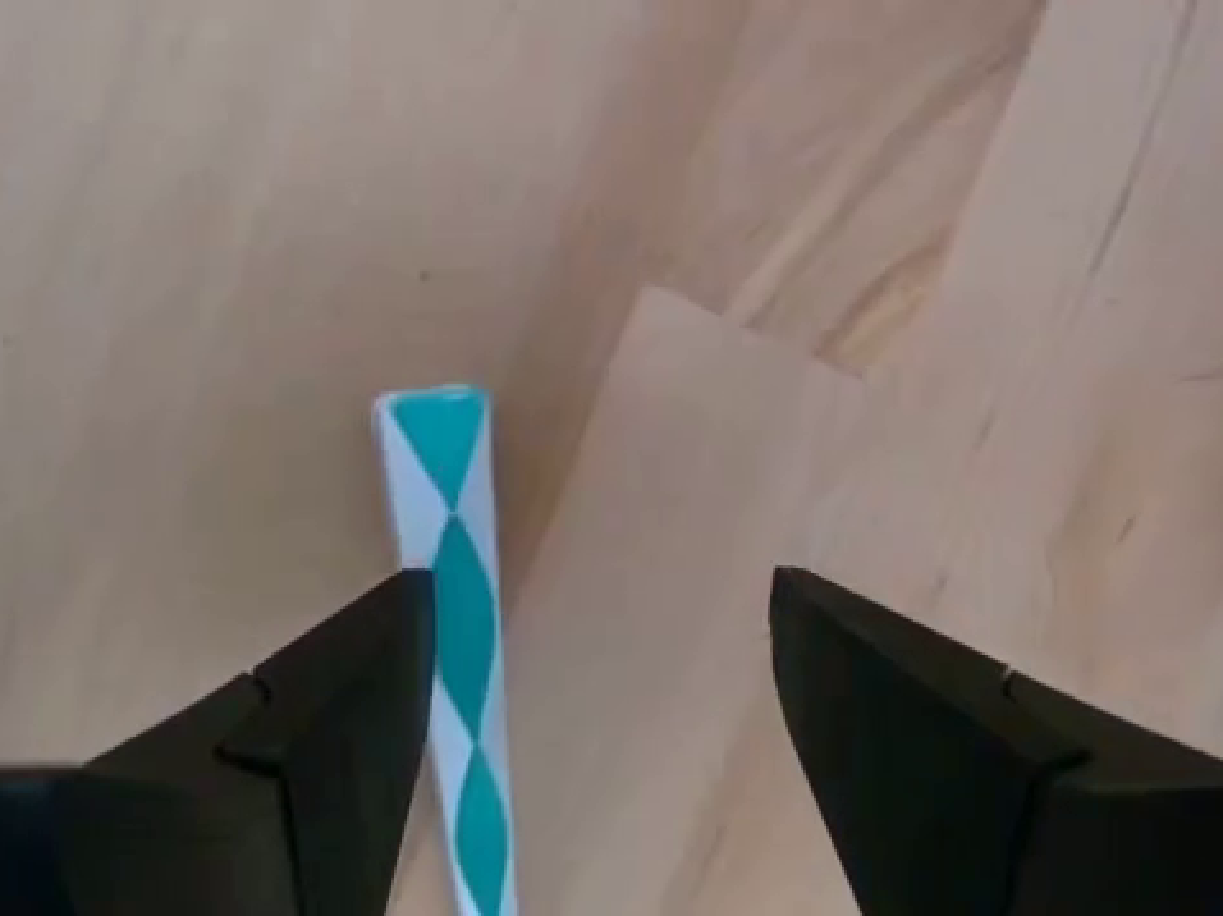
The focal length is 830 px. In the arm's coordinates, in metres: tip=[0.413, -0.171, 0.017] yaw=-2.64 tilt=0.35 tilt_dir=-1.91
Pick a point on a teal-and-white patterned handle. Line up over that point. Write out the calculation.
Teal-and-white patterned handle: pixel (443, 536)
Spot straight below the gripper: (561, 574)
Error right in the image ≈ -0.019 m
Error up in the image ≈ 0.009 m
Image right, in the arm's axes = (cos(yaw), sin(yaw)) = (cos(-2.64), sin(-2.64)) = (-0.877, -0.481)
Image up, in the arm's axes = (-sin(yaw), cos(yaw)) = (0.481, -0.877)
Move = error right · image right + error up · image up = -0.019 · (-0.877, -0.481) + 0.009 · (0.481, -0.877) = (0.021, 0.001) m
Target = tip + move = (0.413, -0.171) + (0.021, 0.001) = (0.434, -0.170) m
Distance to move = √(0.021² + 0.001²) = 0.021 m
Lined up already (within 0.02 m)? 0.021 ≥ 0.02, so no
